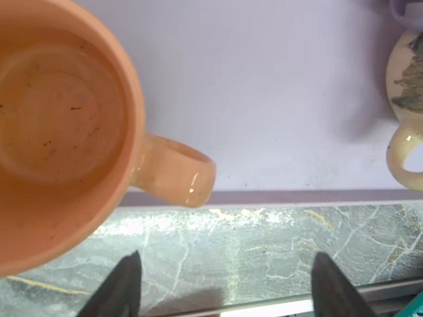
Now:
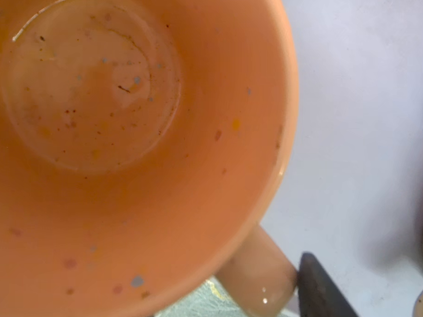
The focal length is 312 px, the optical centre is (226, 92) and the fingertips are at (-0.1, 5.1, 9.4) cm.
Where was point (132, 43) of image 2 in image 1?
[64, 73]
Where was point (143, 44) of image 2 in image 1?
[72, 69]
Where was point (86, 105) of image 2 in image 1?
[56, 133]
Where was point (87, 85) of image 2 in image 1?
[48, 119]
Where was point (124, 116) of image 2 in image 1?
[87, 126]
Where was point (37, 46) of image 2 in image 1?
[0, 113]
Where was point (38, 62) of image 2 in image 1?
[8, 123]
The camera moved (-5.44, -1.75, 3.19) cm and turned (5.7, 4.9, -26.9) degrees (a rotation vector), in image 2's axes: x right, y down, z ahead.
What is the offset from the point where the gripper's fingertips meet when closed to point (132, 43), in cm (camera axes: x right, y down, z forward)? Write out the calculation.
In image 1: (64, 73)
Lens distortion: small
Without the rotation = (64, 73) rotated by (-5.7, -4.9, 26.9) degrees = (52, 23)
Parallax in x = 52 - 132 = -80 px
Pixels from centre = 52 - 226 = -174 px
Depth = (focal length * move right - pixels from centre * move ahead) / parallax = (312 * (-5.44) - (-174) * 3.19) / (-80) = (-1697.28 - (-555.06)) / (-80) = -1142.22 / (-80) = 14.3 cm
Right of the camera = (x - centre x) * depth / focal length = (132 - 226) * 14.3 / 312 = -4.3 cm
Down from the camera = (y - centre y) * depth / focal length = (43 - 92) * 14.3 / 312 = -2.2 cm
From the fingertips = (right, down, depth) - fingertips = (-4.3, -2.2, 14.3) - (-0.1, 5.1, 9.4) = (-4.2, -7.3, 4.9) cm
Between the fingers? no
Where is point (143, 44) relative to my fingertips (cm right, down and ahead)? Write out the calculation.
In image 1: (72, 69)
Lens distortion: small
Without the rotation = (72, 69) rotated by (-5.7, -4.9, 26.9) degrees = (62, 23)
Parallax in x = 62 - 143 = -81 px
Pixels from centre = 62 - 226 = -164 px
Depth = (focal length * move right - pixels from centre * move ahead) / parallax = (312 * (-5.44) - (-164) * 3.19) / (-81) = (-1697.28 - (-523.16)) / (-81) = -1174.12 / (-81) = 14.5 cm
Right of the camera = (x - centre x) * depth / focal length = (143 - 226) * 14.5 / 312 = -3.9 cm
Down from the camera = (y - centre y) * depth / focal length = (44 - 92) * 14.5 / 312 = -2.2 cm
From the fingertips = (right, down, depth) - fingertips = (-3.9, -2.2, 14.5) - (-0.1, 5.1, 9.4) = (-3.8, -7.3, 5.1) cm
Between the fingers? no
